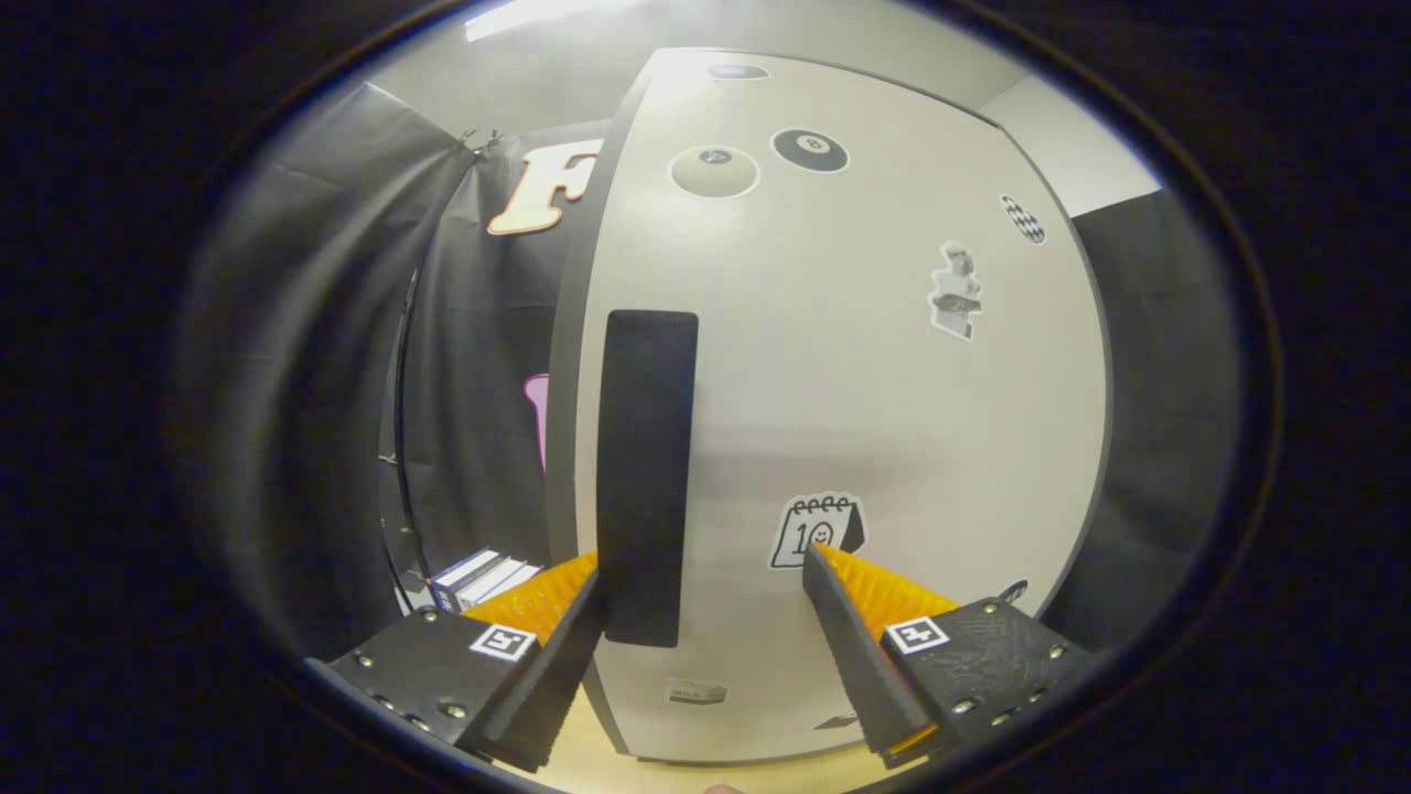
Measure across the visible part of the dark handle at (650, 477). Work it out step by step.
Actual size: about 2.5 cm
Edges: (597, 474), (687, 480)
Size in the image = sqrt((687 - 597)^2 + (480 - 474)^2) = 90 px
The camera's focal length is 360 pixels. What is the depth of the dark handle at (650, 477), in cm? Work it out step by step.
Depth = focal length * actual size / size in the image = 360 * 2.5 / 90 = 10.0 cm
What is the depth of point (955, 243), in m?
0.118
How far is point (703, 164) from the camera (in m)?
0.115
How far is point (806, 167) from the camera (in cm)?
11.6
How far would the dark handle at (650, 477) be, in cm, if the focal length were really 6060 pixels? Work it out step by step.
Depth = focal length * actual size / size in the image = 6060 * 2.5 / 90 = 168.3 cm
